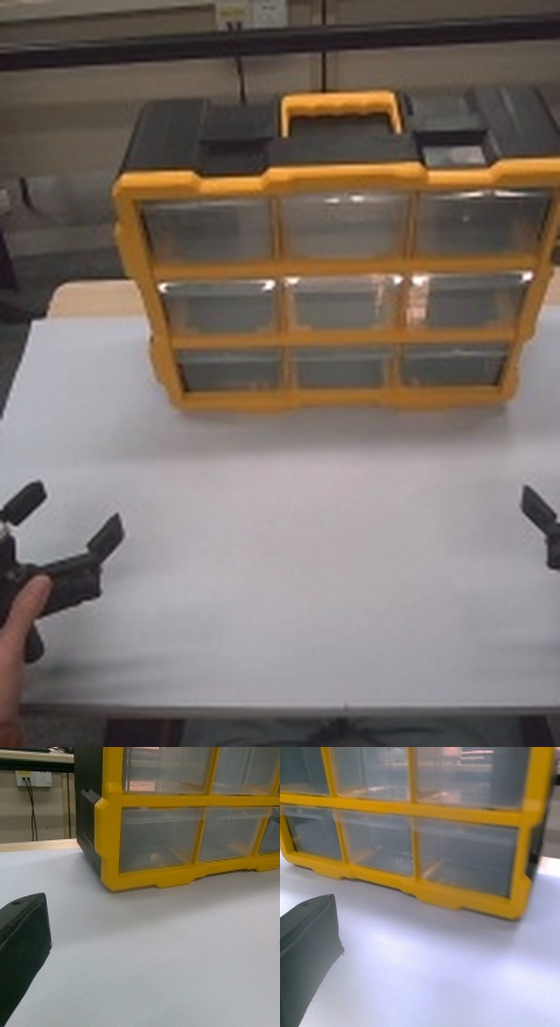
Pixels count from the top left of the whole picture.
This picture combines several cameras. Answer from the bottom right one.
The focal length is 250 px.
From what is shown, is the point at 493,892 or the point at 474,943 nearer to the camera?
the point at 474,943

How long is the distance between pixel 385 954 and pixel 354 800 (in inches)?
7.60

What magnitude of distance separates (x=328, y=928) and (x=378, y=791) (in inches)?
9.96

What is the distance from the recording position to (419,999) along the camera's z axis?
0.20 metres

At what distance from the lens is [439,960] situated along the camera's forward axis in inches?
9.26

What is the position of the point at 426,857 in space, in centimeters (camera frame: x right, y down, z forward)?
(0.8, -3.6, 31.0)

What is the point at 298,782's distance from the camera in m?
0.36

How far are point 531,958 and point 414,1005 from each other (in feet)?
0.38

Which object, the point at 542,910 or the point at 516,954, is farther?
the point at 542,910

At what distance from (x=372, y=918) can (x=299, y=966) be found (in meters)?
0.23

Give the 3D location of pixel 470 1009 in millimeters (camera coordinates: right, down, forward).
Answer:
(38, 93, 189)

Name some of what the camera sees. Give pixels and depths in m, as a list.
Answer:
- organizer (409, 822): 0.288 m

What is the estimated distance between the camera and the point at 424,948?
251mm

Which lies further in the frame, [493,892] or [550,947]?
[493,892]

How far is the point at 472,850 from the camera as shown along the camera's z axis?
276 millimetres

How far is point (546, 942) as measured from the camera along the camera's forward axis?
0.810 ft

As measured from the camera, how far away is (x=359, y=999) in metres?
0.20

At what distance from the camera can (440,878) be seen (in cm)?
31.3
